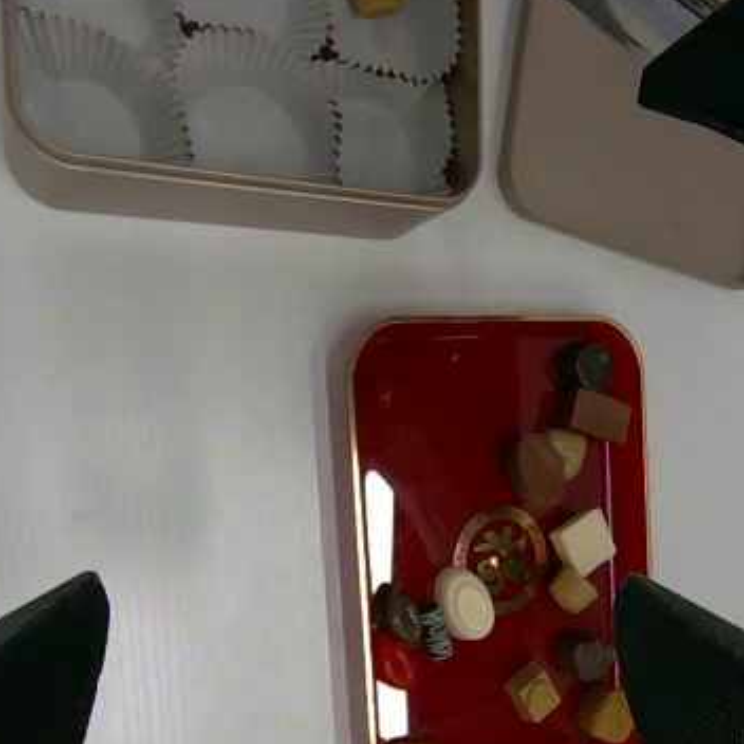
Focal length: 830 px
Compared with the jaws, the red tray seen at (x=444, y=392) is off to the right.
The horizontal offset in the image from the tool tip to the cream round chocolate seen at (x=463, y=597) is 0.046 m to the right.
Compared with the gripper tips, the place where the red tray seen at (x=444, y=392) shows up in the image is higher.
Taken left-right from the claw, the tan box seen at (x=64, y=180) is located 0.109 m to the left.
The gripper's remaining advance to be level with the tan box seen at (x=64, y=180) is 0.201 m.
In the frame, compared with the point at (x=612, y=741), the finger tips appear higher.
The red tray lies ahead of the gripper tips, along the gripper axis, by 0.216 m.
